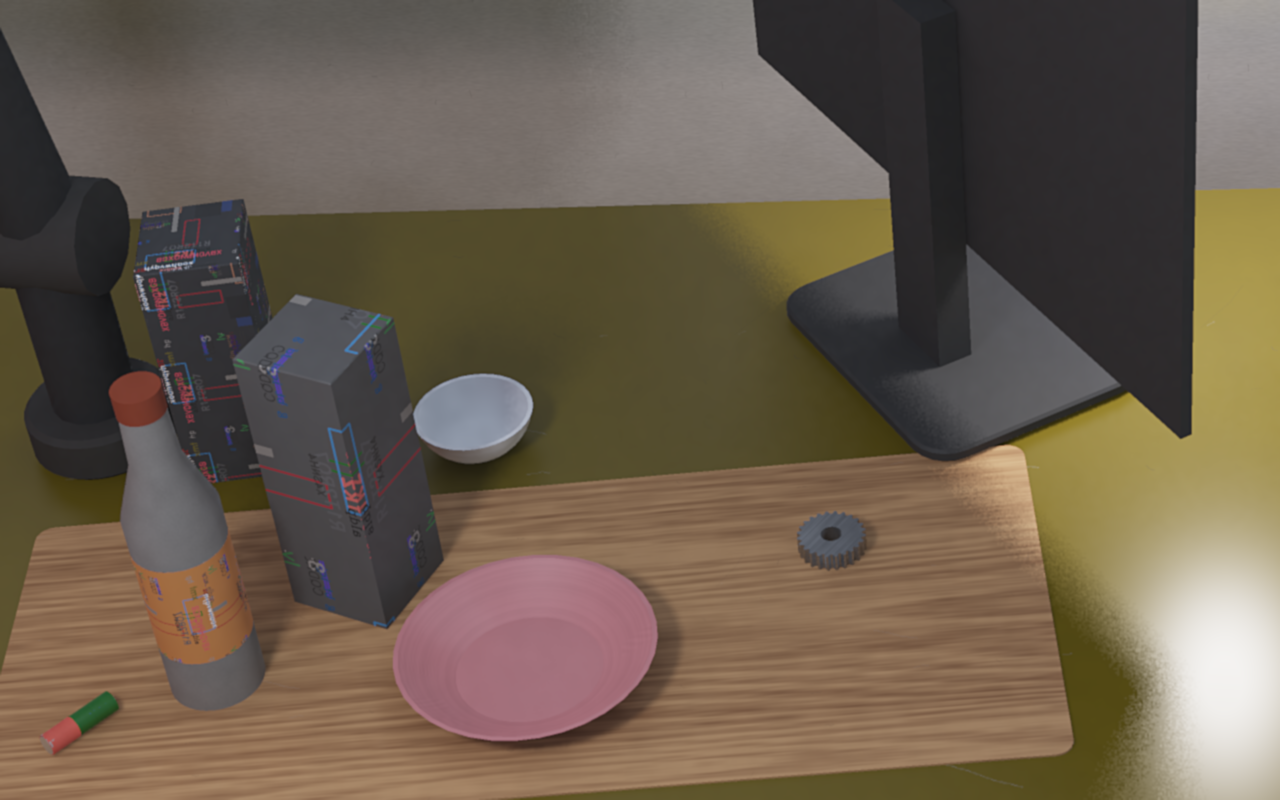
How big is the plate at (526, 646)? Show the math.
True size ≈ 16.1 cm
Opposite edges: (396, 679), (653, 615)
Size in pixels = √((653 − 396)² + (679 − 615)²) = 265 px
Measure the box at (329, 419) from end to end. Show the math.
True size ≈ 21.5 cm
Opposite edges: (304, 296), (372, 624)
Size in pixels = √((372 − 304)² + (624 − 296)²) = 335 px
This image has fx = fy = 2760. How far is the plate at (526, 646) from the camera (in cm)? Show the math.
Depth = focal length × true size ÷ size in pixels = 2760 × 16.1 ÷ 265 = 167.7 cm
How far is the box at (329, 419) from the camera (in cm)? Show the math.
Depth = focal length × true size ÷ size in pixels = 2760 × 21.5 ÷ 335 = 177.1 cm
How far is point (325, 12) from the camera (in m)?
2.162
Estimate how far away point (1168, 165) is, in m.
1.537
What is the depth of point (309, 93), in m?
2.212
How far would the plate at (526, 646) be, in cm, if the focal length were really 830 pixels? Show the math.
Depth = focal length × true size ÷ size in pixels = 830 × 16.1 ÷ 265 = 50.4 cm
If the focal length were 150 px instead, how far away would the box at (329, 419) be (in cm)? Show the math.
Depth = focal length × true size ÷ size in pixels = 150 × 21.5 ÷ 335 = 9.6 cm
